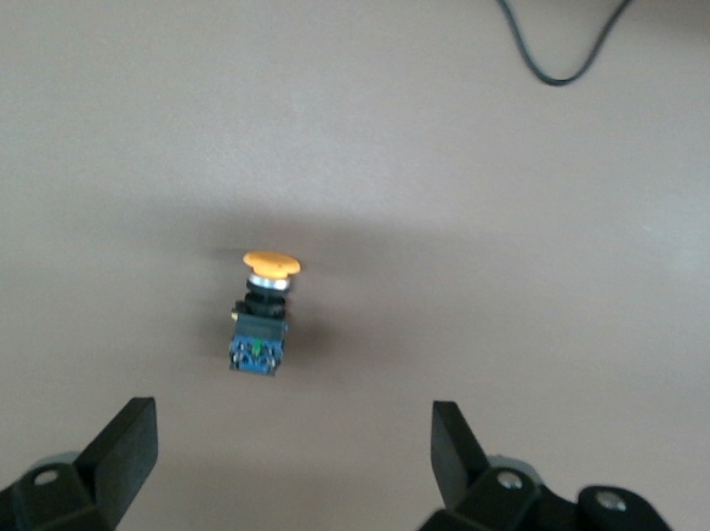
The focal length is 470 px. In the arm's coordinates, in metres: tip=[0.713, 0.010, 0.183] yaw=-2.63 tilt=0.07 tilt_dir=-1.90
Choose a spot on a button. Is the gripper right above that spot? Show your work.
Button: at (265, 313)
Going straight down, the gripper lands at: (299, 306)
Offset right in the picture ≈ -0.023 m
Offset up in the picture ≈ 0.002 m
Picture right, in the arm's axes = (cos(yaw), sin(yaw)) = (cos(-2.63), sin(-2.63)) = (-0.872, -0.490)
Picture up, in the arm's axes = (-sin(yaw), cos(yaw)) = (0.490, -0.872)
Move = offset right × picture right + offset up × picture up = -0.023 × (-0.872, -0.490) + 0.002 × (0.490, -0.872) = (0.021, 0.010) m
New position = tip + move = (0.713, 0.010) + (0.021, 0.010) = (0.734, 0.020) m
Distance to move = √(0.021² + 0.010²) = 0.023 m
Lined up (within 0.02 m)? 0.023 ≥ 0.02, so no
